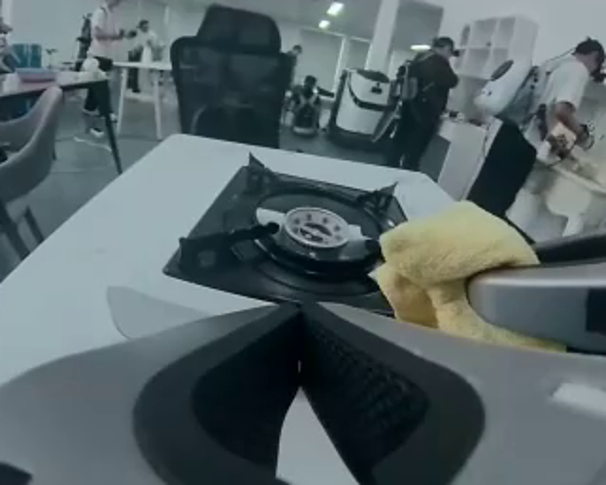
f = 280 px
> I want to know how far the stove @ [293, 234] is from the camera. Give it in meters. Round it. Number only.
0.27
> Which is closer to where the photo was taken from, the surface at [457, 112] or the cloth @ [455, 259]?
cloth @ [455, 259]
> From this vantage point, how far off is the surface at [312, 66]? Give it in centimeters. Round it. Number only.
459
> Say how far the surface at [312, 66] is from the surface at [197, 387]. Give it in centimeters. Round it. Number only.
557
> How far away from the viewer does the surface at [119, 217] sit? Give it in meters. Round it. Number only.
0.36
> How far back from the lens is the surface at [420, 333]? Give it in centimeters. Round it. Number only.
8
